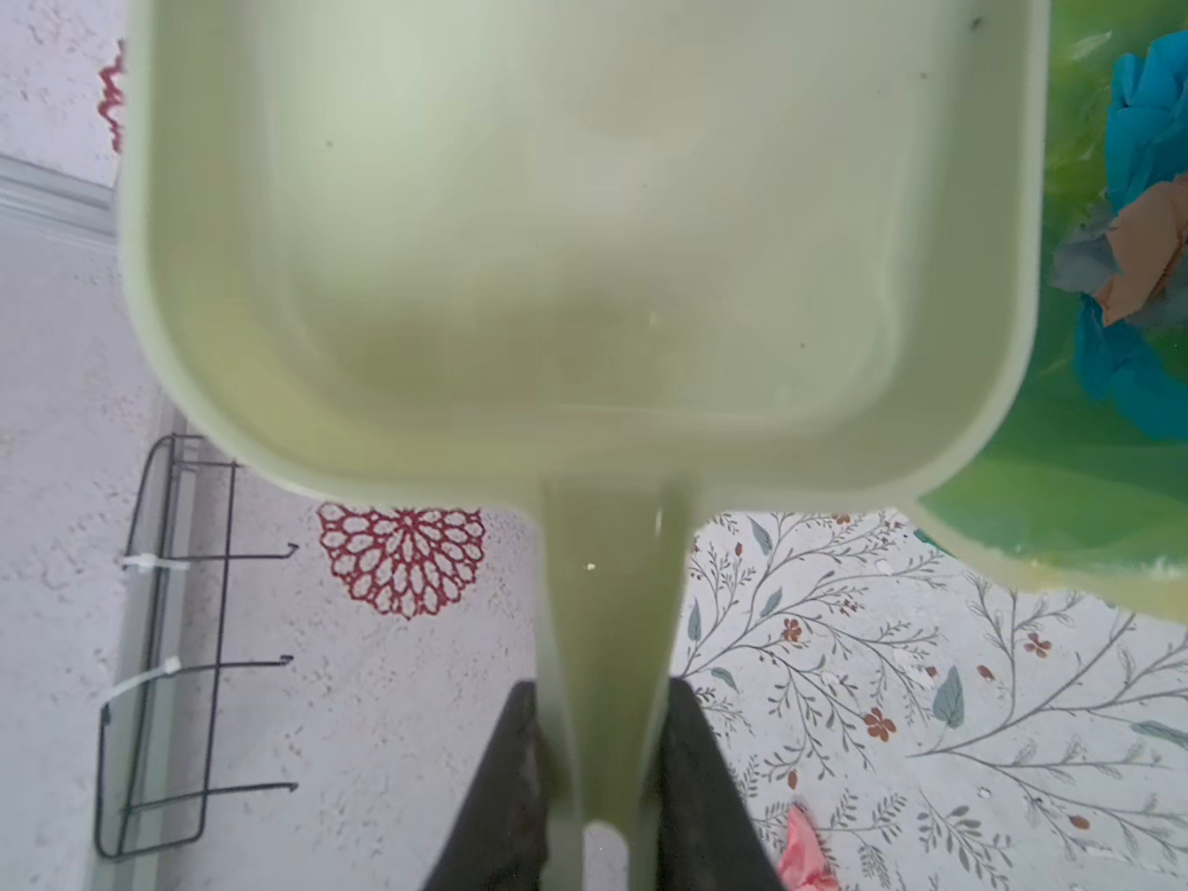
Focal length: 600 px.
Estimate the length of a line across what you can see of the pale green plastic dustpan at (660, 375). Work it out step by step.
Physical size ≈ 10.9 cm
Opposite edges: (159, 375), (1019, 375)
Apparent size = 1019 - 159 = 860 px
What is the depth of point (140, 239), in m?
0.067
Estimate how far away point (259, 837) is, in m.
0.400
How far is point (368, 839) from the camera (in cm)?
43.9
